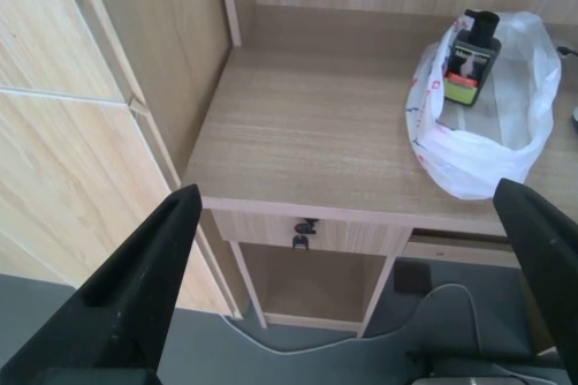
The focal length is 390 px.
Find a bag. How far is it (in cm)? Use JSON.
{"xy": [478, 142], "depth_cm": 43.5}
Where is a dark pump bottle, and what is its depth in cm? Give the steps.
Location: (476, 46)
Endpoints: (452, 48), (491, 64)
Apparent size = sqrt((491 - 452)^2 + (64 - 48)^2) = 42 px
True size: about 6.0 cm
Depth = focal length * true size / apparent size = 390 * 6.0 / 42 = 55.7 cm
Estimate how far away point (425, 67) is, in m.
0.586
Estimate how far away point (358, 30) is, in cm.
72.4
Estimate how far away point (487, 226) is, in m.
0.495
